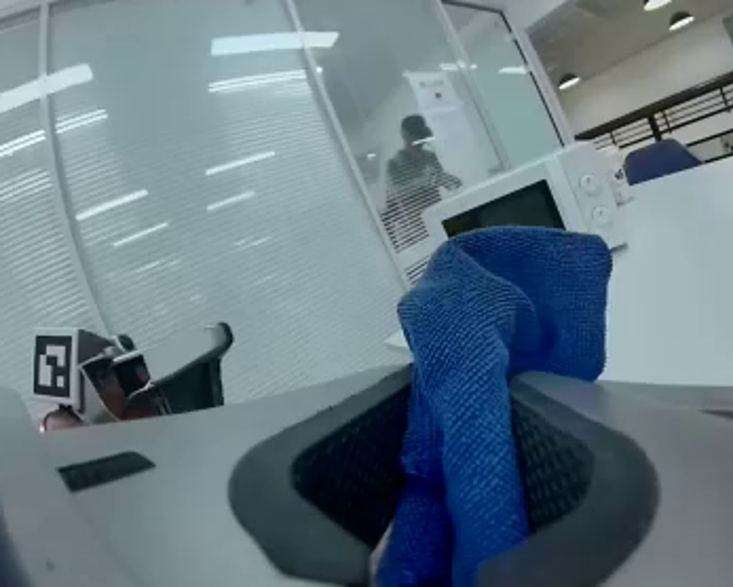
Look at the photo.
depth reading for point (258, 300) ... 1.17m
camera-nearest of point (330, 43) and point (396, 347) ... point (396, 347)
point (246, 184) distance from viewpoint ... 1.14m
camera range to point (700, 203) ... 0.46m
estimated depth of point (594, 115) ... 3.42m
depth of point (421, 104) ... 1.47m
